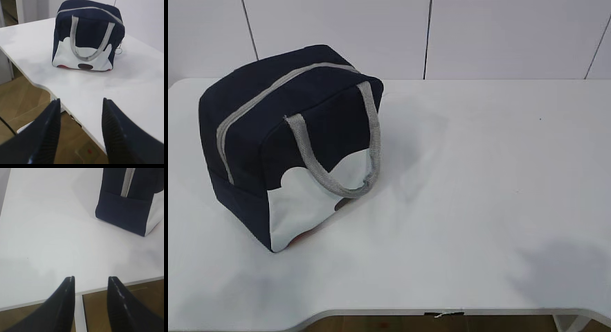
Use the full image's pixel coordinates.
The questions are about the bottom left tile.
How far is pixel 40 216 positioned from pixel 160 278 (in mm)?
337

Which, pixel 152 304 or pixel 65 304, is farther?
pixel 152 304

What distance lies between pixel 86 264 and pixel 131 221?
13.6 cm

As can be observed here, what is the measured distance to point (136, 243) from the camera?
1.241ft

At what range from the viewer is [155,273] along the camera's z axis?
0.336 meters

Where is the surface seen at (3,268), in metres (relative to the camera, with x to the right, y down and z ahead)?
(-0.175, 0.041, 0.387)

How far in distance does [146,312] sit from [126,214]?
1.019 ft

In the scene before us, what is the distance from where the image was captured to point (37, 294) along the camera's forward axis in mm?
344

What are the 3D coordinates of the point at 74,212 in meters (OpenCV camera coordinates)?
(-0.021, -0.103, 0.460)

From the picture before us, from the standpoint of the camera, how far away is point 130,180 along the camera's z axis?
299 millimetres

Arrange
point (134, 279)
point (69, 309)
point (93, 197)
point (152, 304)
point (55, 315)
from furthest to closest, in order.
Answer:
point (152, 304), point (93, 197), point (134, 279), point (69, 309), point (55, 315)

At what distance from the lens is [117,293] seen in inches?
3.62

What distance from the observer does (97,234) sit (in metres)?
0.406

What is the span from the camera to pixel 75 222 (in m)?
0.439

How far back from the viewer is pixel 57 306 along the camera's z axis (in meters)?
0.081

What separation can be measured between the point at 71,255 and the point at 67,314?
11.62 inches

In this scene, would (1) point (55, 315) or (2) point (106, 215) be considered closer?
(1) point (55, 315)
